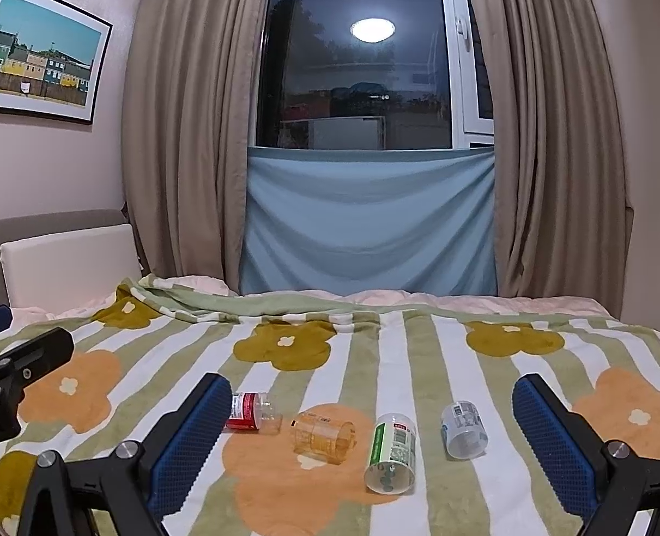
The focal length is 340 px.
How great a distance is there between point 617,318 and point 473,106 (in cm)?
118.4

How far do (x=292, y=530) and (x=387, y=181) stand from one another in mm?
1289

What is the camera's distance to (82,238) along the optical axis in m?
1.012

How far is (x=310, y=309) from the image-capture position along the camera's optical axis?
0.964 m

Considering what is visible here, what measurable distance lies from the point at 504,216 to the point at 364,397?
97.9 centimetres

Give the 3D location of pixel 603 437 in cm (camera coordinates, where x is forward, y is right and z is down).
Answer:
(35.2, 42.9, 27.3)

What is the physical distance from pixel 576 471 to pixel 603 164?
165.7 centimetres

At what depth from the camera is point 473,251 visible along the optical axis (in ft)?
4.481

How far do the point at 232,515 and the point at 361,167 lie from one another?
130.2 cm

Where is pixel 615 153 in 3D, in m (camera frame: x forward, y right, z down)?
(1.050, 1.271, -0.549)

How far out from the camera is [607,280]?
44.89 inches

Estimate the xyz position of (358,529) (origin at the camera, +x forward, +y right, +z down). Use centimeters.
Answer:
(29.7, 2.3, 29.6)

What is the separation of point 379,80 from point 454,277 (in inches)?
38.65

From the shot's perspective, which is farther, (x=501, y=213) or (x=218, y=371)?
(x=501, y=213)

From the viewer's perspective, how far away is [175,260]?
1300 mm

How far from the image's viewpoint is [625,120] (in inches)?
38.83

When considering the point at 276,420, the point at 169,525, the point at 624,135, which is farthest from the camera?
the point at 624,135

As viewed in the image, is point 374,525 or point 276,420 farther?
point 276,420

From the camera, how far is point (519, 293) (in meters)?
1.189

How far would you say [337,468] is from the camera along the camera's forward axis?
1.349 feet

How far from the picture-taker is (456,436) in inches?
15.95

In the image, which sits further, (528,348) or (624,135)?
(624,135)

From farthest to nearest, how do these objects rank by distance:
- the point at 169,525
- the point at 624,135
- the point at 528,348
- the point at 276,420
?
the point at 624,135 > the point at 528,348 > the point at 276,420 > the point at 169,525
